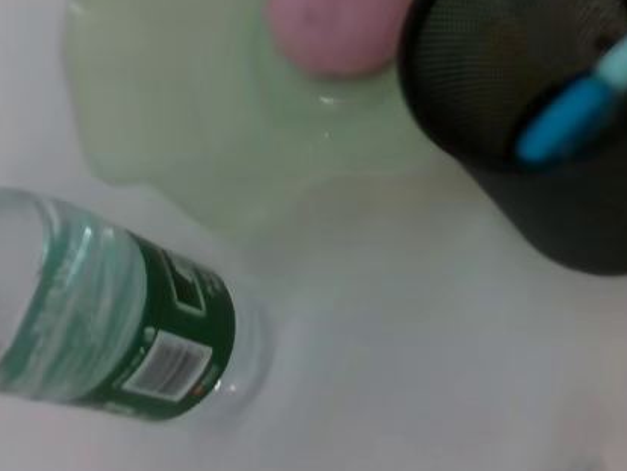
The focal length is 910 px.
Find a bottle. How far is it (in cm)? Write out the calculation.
Position in the image: (34, 299)
Opposite edges: (54, 402), (95, 217)
Size in pixels = sqrt((95 - 54)^2 + (402 - 217)^2) = 189 px
True size ≈ 5.7 cm
Distance from the camera = focal length * true size / size in pixels = 910 * 5.7 / 189 = 27.4 cm
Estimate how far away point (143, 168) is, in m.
0.371
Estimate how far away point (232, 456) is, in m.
0.344
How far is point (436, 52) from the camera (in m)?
0.276
